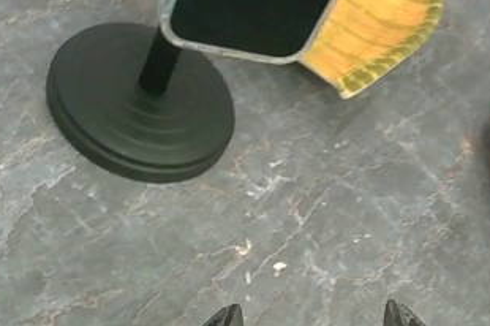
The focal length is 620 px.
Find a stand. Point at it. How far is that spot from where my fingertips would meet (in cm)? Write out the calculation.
Where the fingertips would meet: pixel (313, 320), depth ~ 14.9 cm
Stand: pixel (158, 122), depth ~ 36.3 cm
Forward = object depth - fingertip depth = 36.3 - 14.9 = 21.4 cm
Right of the fingertips ~ -9.3 cm
Down from the fingertips ~ -8.9 cm
Total distance = sqrt(forward**2 + right**2 + down**2) = sqrt(21.4**2 + (-9.3)**2 + (-8.9)**2) = 25.0 cm
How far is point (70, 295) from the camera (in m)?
0.308
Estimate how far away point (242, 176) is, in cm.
39.5
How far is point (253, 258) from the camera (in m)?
0.371
